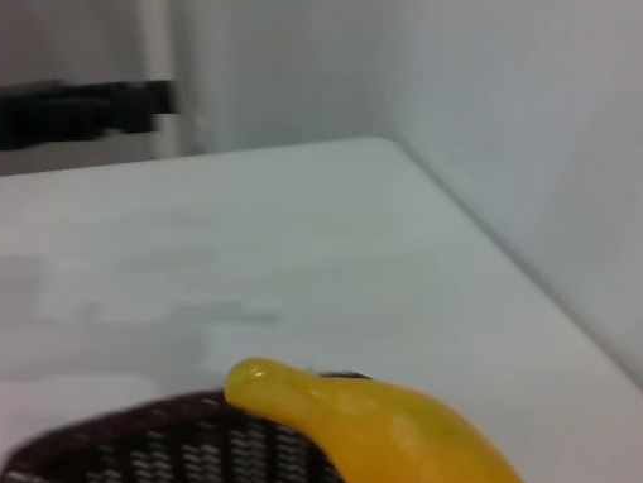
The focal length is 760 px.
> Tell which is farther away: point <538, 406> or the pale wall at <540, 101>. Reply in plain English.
It's the pale wall at <540, 101>.
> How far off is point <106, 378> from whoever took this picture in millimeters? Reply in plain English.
532 mm.
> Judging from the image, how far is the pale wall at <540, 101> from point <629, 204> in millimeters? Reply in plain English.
I get 127 mm.
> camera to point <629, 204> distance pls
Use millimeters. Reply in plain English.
Somewhere near 558 mm.
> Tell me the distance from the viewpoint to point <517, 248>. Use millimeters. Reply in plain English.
It's 715 mm away.
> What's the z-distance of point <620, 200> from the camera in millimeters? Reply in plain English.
About 566 mm.
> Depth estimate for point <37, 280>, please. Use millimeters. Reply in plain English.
Estimated at 613 mm.
